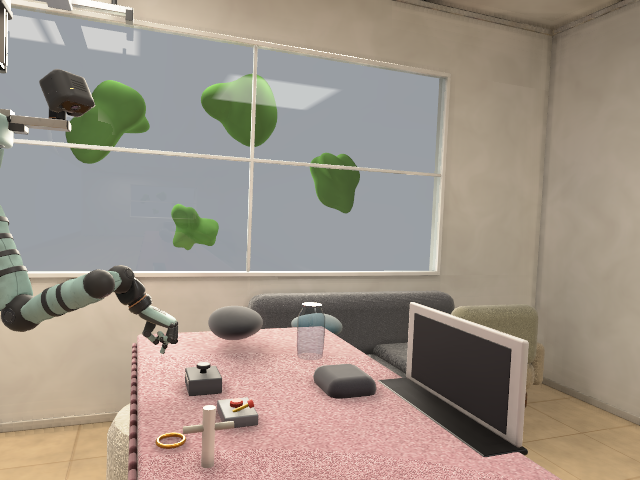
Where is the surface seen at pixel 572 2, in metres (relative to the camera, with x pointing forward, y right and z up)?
(3.524, 1.836, 1.727)

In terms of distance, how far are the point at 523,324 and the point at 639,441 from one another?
0.972 meters

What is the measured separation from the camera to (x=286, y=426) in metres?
1.287

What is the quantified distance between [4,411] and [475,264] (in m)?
3.363

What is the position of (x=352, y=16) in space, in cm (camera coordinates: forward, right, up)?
(340.1, 22.8, 156.9)

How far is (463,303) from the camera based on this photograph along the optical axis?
388.9 cm

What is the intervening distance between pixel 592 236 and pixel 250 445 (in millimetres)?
3361

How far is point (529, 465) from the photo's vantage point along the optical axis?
1.133 meters

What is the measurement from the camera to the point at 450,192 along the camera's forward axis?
12.400 ft

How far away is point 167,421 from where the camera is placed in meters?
1.287

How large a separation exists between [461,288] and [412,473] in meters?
2.949

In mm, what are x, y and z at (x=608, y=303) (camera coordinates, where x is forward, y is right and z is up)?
(3510, 2090, -460)

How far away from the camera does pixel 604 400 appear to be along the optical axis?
11.560 feet

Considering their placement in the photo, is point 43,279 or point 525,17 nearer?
point 43,279

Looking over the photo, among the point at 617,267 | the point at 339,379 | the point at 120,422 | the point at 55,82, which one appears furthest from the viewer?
the point at 617,267

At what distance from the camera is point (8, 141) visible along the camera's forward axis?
1319 millimetres

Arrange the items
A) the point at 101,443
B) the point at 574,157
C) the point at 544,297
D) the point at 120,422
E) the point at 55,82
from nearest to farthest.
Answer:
the point at 55,82 → the point at 120,422 → the point at 101,443 → the point at 574,157 → the point at 544,297

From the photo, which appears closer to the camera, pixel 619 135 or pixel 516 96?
pixel 619 135

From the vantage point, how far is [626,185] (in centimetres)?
340.0

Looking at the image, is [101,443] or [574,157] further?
[574,157]

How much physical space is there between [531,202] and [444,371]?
3017mm

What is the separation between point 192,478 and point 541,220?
12.527 feet

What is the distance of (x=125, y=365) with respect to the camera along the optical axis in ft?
9.884
